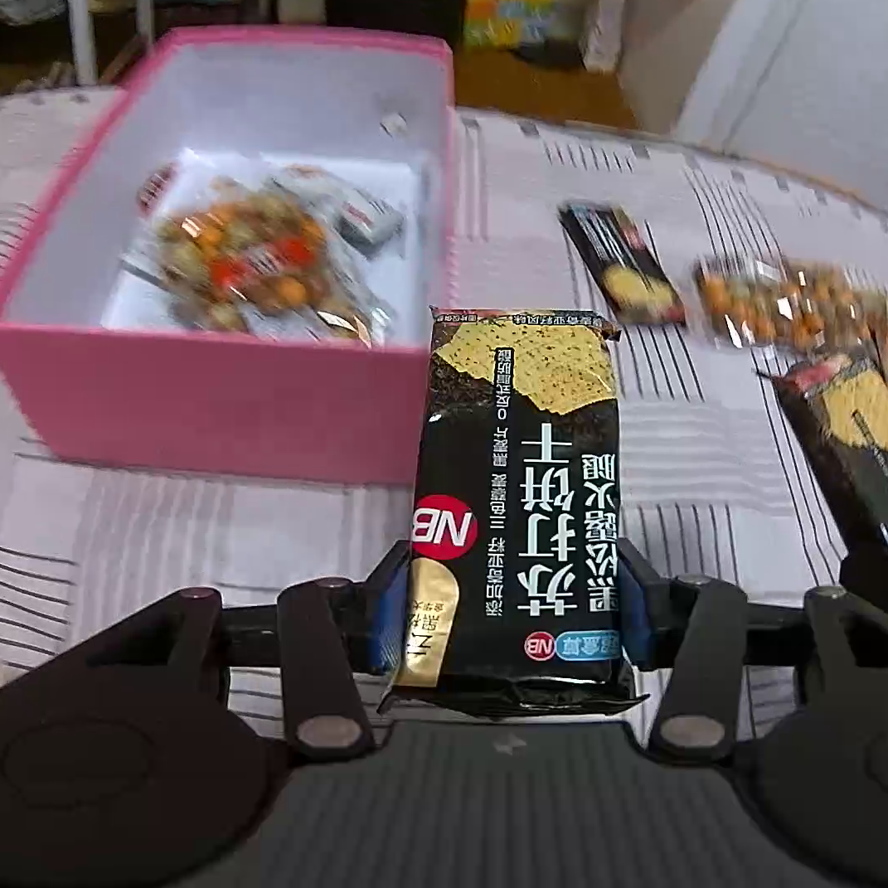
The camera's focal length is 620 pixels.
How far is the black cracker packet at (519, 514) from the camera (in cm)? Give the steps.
True span ≈ 4.6 cm
Edges: (414, 513), (617, 515)
Span in pixels = √((617 - 414)² + (515 - 513)²) = 203 px
Distance = focal length · true span / span in pixels = 620 · 4.6 / 203 = 14.0 cm
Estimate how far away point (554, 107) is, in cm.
144.5
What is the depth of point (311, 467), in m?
0.289
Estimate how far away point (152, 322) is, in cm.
32.8
